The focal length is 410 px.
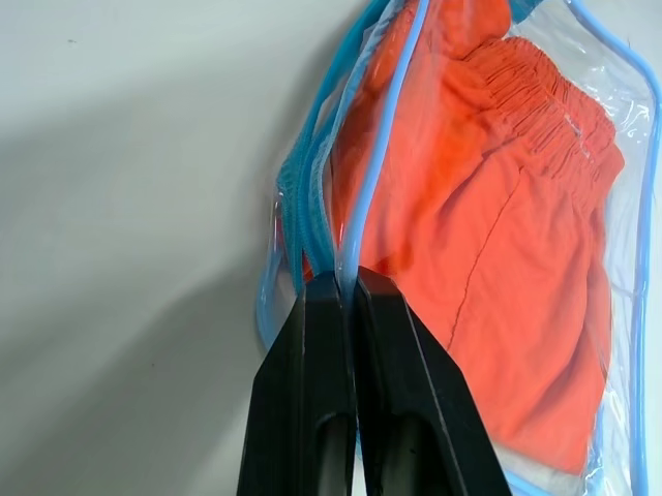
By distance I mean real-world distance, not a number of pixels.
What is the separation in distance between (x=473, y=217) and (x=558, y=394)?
0.247ft

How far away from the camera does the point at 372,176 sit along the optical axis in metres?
0.116

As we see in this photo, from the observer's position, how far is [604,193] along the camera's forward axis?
0.214m

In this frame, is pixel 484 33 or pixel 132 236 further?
pixel 484 33

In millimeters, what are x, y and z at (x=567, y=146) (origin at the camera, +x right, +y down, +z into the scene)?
(120, -51, 199)

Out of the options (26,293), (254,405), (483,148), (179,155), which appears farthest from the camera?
(483,148)

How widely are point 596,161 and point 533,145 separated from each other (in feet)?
0.162

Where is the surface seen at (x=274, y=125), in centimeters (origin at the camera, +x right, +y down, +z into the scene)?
(-1.7, -4.3, 14.0)

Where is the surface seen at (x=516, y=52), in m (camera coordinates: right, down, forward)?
(0.093, -0.096, 0.195)

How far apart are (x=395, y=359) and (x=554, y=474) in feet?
0.429

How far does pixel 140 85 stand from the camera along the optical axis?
12.3 cm

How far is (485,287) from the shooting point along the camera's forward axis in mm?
148

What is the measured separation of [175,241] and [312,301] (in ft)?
0.188

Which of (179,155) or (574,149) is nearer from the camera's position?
(179,155)

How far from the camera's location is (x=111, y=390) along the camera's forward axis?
0.319 feet

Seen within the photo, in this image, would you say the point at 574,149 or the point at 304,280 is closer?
the point at 304,280

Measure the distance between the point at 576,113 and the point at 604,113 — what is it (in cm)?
3.0

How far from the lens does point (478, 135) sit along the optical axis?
0.169 metres

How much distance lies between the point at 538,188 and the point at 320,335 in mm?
155

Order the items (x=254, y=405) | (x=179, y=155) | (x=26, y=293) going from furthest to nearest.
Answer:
(x=179, y=155)
(x=26, y=293)
(x=254, y=405)

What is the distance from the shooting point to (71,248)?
0.102m

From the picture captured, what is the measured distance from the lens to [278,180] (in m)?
0.130

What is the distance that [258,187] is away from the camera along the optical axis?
0.427 feet
